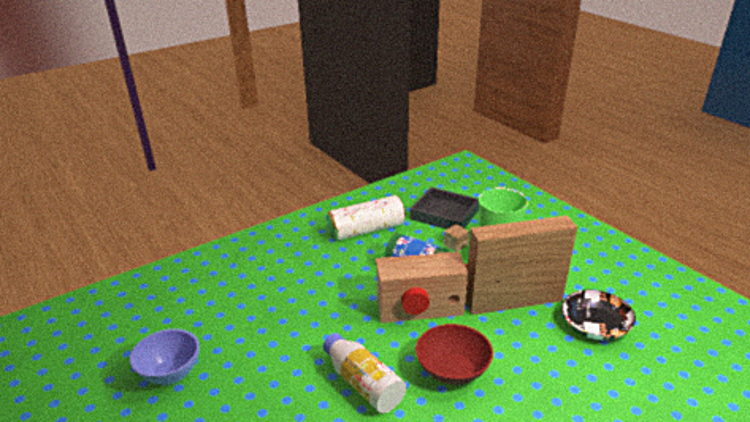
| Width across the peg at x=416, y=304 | 3.9 cm |
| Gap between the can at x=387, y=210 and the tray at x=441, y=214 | 2.0 cm |
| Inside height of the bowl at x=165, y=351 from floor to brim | 3.5 cm |
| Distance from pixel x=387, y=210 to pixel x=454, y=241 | 13.1 cm |
